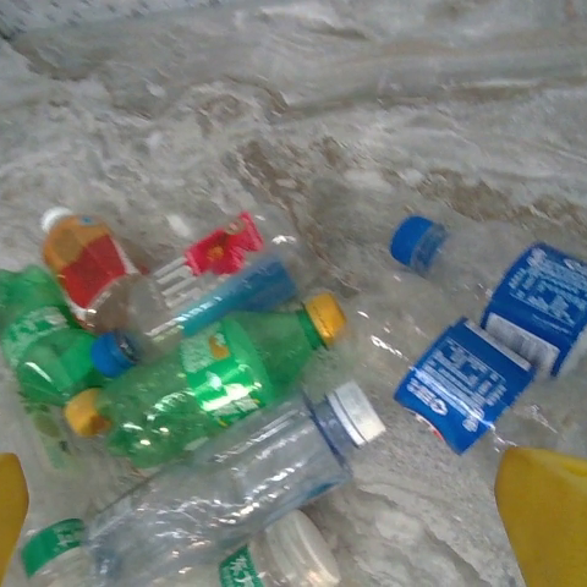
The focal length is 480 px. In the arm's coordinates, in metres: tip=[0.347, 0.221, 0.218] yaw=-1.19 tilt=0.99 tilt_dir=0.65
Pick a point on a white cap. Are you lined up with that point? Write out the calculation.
White cap: at (349, 402)
Going straight down, the gripper lands at: (402, 521)
Gap right in the picture ≈ -0.013 m
Gap up in the picture ≈ 0.055 m
Picture right, in the arm's axes = (cos(yaw), sin(yaw)) = (cos(-1.19), sin(-1.19)) = (0.372, -0.928)
Picture up, in the arm's axes = (-sin(yaw), cos(yaw)) = (0.928, 0.372)
Move = gap right × picture right + gap up × picture up = -0.013 × (0.372, -0.928) + 0.055 × (0.928, 0.372) = (0.046, 0.033) m
Goal = tip + move = (0.347, 0.221) + (0.046, 0.033) = (0.393, 0.254) m
Length of the move = √(0.046² + 0.033²) = 0.057 m
Lined up (within 0.02 m)? 0.057 ≥ 0.02, so no
